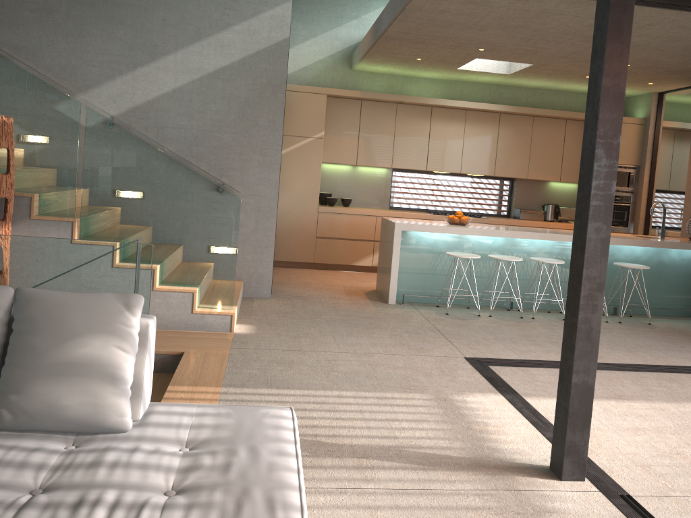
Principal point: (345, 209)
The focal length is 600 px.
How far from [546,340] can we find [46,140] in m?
4.64

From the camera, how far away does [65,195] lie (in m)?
4.79

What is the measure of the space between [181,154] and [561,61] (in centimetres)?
461

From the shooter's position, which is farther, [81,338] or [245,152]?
[245,152]

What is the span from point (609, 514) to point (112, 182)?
4075 millimetres

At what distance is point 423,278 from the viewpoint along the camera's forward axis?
675 cm

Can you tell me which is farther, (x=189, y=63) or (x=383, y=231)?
(x=383, y=231)

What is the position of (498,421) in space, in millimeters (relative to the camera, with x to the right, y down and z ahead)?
(902, 1253, 3520)

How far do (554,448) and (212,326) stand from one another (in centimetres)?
292

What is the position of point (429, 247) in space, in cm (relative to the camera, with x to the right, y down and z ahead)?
(95, 44, 673)

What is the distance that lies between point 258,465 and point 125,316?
2.41 ft

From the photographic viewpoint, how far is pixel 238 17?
20.2 feet

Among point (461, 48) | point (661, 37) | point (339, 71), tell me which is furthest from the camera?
point (339, 71)

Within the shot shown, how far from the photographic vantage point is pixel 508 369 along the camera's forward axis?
4607 mm

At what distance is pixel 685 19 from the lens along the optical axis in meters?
5.18

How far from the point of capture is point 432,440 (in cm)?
318

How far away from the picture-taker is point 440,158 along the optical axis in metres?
8.84

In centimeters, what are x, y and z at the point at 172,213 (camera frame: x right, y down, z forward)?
(-142, 4, 490)

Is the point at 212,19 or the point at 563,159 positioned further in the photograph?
the point at 563,159

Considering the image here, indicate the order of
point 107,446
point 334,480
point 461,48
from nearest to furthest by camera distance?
point 107,446 < point 334,480 < point 461,48

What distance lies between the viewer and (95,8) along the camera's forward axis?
5973 mm

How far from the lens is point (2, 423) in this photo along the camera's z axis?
2075 mm

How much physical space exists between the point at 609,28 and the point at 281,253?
20.5ft
